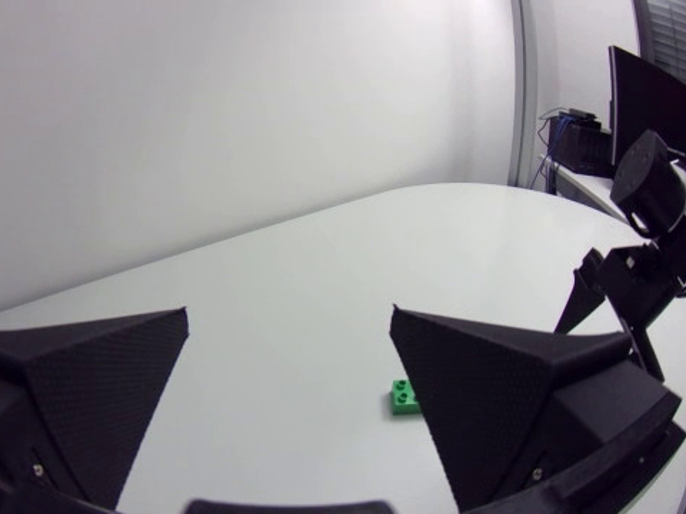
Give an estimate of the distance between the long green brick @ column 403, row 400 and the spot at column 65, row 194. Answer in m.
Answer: 0.578 m
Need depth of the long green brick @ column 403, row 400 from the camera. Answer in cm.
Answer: 28.6 cm
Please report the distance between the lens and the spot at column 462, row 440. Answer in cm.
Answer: 7.2 cm
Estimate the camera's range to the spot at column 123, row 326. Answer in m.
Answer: 0.062 m
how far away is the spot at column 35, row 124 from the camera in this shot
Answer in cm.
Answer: 30.2 cm
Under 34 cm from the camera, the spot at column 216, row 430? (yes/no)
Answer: yes
